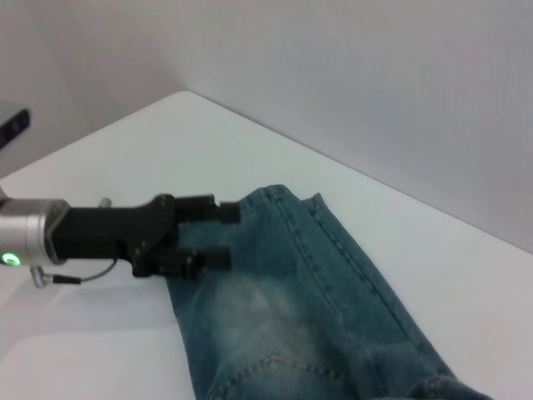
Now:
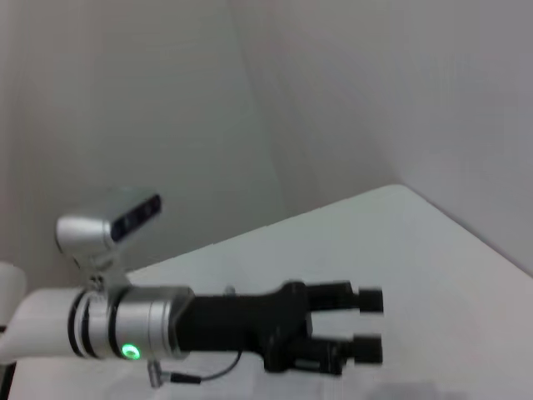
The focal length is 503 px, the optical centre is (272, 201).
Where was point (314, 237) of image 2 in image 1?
[116, 146]
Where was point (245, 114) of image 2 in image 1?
[35, 58]
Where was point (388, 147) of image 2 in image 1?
[168, 62]
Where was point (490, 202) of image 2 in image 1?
[244, 88]
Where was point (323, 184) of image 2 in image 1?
[127, 113]
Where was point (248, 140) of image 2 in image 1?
[44, 85]
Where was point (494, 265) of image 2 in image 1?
[255, 135]
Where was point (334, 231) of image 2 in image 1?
[133, 137]
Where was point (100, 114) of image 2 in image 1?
out of view
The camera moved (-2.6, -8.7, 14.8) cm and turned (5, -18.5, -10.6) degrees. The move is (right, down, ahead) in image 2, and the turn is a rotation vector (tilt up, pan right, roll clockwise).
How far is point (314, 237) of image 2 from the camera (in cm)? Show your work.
Same point in image 1: (116, 146)
Lens distortion: small
Without the rotation = (116, 146) rotated by (-5, 18.5, 10.6) degrees = (291, 180)
Parallax in y = 180 − 237 = -57 px
Pixels from centre = 180 − 201 = -21 px
Depth = (focal length × move down − pixels from centre × move ahead) / parallax = (503 × (-8.7) − (-21) × 14.8) / (-57) = (-4376.1 − (-310.8)) / (-57) = -4065.3 / (-57) = 71.3 cm
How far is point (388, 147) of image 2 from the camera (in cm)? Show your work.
Same point in image 1: (168, 62)
Lens distortion: small
Without the rotation = (168, 62) rotated by (-5, 18.5, 10.6) degrees = (354, 108)
Parallax in y = 108 − 147 = -39 px
Pixels from centre = 108 − 201 = -93 px
Depth = (focal length × move down − pixels from centre × move ahead) / parallax = (503 × (-8.7) − (-93) × 14.8) / (-39) = (-4376.1 − (-1376.4)) / (-39) = -2999.7 / (-39) = 76.9 cm
